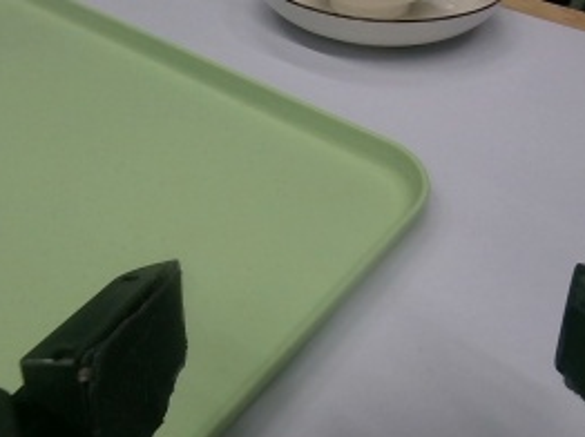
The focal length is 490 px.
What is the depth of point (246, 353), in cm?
16.7
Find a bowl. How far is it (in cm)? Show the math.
Pixel: (387, 34)
Edges: (293, 23), (478, 23)
Span in pixels = 478 - 293 = 185 px
Real span ~ 11.6 cm
Depth = focal length * real span / span in pixels = 490 * 11.6 / 185 = 30.7 cm
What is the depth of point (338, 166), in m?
0.233
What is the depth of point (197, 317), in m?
0.175
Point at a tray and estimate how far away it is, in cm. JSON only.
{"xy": [72, 157], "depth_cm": 23.2}
